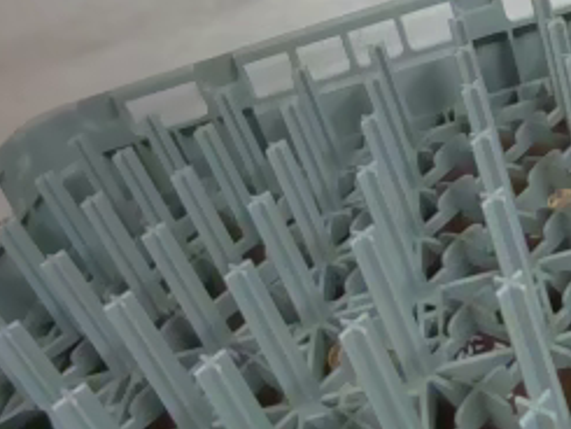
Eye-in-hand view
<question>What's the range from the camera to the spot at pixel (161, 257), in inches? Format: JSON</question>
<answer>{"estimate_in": 15.3}</answer>
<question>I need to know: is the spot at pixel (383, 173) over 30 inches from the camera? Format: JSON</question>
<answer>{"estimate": false}</answer>
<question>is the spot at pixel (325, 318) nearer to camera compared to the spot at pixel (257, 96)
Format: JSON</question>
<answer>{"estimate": true}</answer>
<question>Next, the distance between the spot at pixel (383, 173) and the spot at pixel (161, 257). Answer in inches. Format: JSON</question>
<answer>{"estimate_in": 4.6}</answer>
